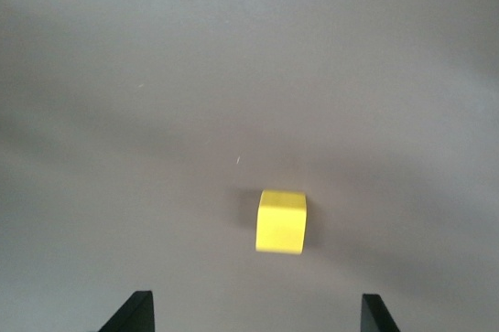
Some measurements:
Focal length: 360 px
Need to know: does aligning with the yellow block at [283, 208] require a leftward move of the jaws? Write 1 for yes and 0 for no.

0

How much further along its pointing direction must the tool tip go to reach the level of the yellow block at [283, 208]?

19.9 centimeters forward.

